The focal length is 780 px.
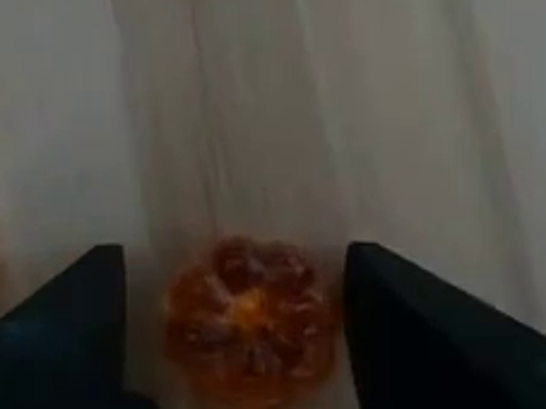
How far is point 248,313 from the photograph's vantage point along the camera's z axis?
10.7 centimetres

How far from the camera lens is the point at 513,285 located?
11.9 centimetres

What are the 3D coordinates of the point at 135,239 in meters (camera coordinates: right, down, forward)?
(-0.020, 0.005, 0.110)

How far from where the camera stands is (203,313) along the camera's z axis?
10.6 centimetres

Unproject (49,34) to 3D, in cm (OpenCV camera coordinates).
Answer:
(-3.2, -2.5, 10.9)

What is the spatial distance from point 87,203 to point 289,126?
0.102 feet

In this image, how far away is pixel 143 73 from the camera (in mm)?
111

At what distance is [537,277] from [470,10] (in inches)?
1.58

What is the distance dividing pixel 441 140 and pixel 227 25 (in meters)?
0.04

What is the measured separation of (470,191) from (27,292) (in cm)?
6.5

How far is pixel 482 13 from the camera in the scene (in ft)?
0.40

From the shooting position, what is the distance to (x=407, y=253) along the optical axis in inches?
4.59

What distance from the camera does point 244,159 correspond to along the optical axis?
0.371 feet

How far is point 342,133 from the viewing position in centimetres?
11.6

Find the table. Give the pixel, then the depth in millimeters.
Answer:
(535,20), 122 millimeters
